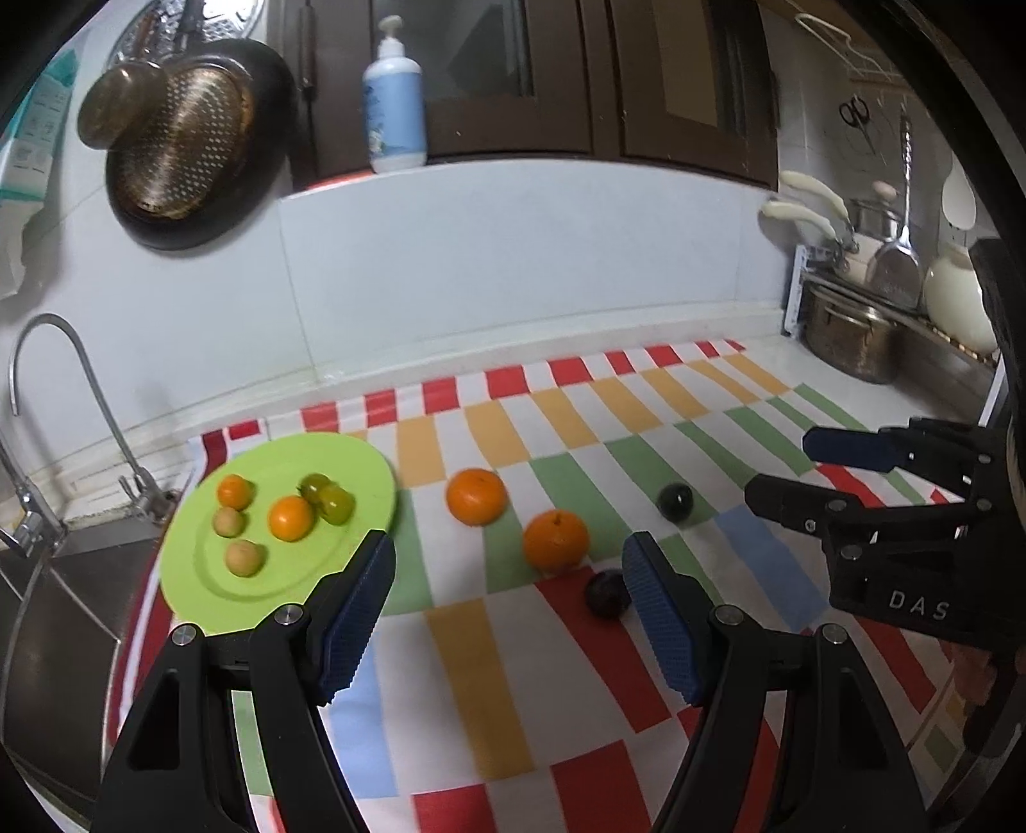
**Before I pick it up, is the orange seen at 475,493 wider than 24 mm? Return a boolean.**
True

**camera to the orange seen at 475,493 distance pls
No need to be exact.**
Approximately 257 mm

**Guess how far the green plate is from the lens. No need to be exact.**
Approximately 202 mm

